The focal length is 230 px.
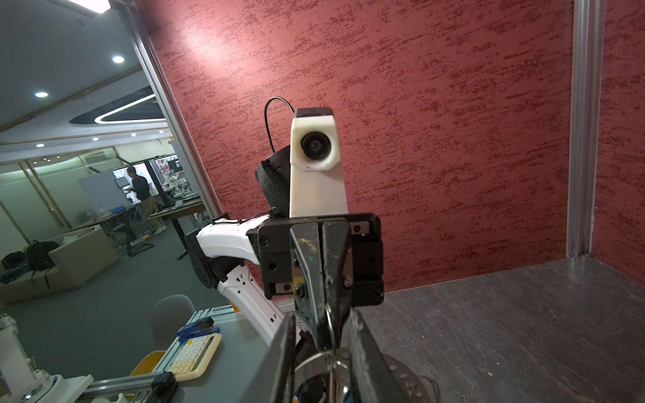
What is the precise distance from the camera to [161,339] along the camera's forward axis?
3.345ft

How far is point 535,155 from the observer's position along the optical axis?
0.604 metres

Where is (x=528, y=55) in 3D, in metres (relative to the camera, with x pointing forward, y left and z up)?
(0.537, -0.500, 0.313)

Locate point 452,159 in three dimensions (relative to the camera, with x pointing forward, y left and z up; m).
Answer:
(0.624, -0.368, 0.095)

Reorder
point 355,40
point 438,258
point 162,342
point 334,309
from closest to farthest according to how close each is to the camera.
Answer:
1. point 334,309
2. point 355,40
3. point 438,258
4. point 162,342

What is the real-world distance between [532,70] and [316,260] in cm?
73.4

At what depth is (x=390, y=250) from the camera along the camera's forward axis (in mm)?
724

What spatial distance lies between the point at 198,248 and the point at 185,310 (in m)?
0.761

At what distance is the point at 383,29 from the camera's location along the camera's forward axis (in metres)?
0.546

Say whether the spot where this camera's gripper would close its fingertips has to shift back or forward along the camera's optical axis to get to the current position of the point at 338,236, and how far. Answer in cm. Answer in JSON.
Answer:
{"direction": "forward", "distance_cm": 6.2}

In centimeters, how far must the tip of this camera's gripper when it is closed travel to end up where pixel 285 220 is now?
9.8

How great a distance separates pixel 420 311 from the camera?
2.024ft

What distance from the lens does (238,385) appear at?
58.0 centimetres

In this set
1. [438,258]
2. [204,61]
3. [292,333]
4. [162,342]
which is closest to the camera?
[292,333]

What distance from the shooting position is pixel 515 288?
59.4cm

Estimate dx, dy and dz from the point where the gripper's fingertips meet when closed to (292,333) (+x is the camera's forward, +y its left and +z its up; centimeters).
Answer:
(-1.3, 0.9, 0.4)

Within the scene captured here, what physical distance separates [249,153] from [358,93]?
345 millimetres

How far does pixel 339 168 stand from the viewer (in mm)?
171

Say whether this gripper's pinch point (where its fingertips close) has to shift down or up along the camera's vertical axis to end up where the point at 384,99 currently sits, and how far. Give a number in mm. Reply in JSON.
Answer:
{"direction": "up", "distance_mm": 286}

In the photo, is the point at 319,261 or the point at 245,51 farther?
the point at 245,51

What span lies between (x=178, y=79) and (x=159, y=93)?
0.203 feet

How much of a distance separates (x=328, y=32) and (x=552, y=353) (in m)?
0.809

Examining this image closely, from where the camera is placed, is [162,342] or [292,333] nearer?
[292,333]

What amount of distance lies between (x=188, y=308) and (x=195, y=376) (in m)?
0.432

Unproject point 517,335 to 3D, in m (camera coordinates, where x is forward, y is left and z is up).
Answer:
(0.493, -0.434, -0.287)

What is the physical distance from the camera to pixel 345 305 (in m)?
0.159
